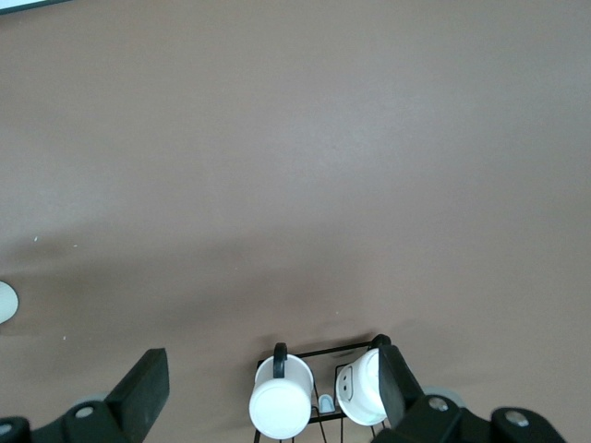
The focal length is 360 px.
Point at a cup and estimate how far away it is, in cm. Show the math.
Location: (280, 408)
Edge pixels: (254, 389), (310, 394)
Apparent span = sqrt((310 - 254)^2 + (394 - 389)^2) = 56 px
Actual span: about 8.2 cm
Depth = focal length * actual span / apparent span = 360 * 8.2 / 56 = 52.7 cm
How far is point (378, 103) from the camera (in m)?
0.59
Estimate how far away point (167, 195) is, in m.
0.61
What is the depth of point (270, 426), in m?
0.51
